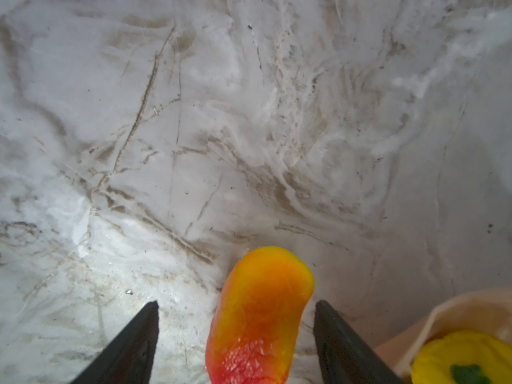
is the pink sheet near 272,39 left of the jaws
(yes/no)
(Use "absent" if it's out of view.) absent
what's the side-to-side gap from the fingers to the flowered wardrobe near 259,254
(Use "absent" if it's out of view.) absent
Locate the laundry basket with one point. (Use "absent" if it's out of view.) absent
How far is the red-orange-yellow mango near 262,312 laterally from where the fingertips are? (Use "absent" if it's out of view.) Right by 0.5 inches.
